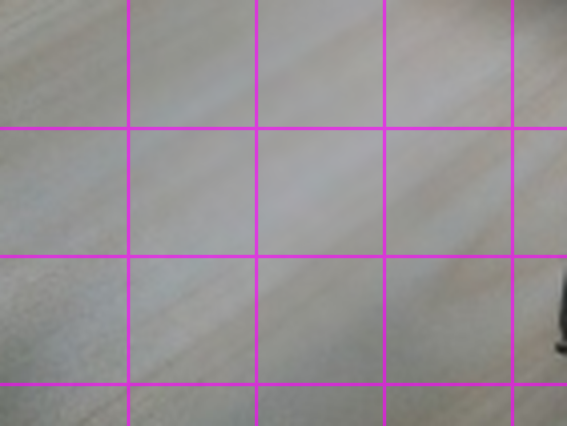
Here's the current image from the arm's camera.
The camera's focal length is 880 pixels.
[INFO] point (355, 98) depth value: 5.6 inches
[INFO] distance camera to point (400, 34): 5.9 inches
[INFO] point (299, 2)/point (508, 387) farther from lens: point (299, 2)
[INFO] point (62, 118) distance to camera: 5.2 inches
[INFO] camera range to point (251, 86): 5.5 inches
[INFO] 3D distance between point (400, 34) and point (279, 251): 1.8 inches
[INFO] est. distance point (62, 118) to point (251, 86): 1.2 inches
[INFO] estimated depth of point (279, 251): 5.1 inches
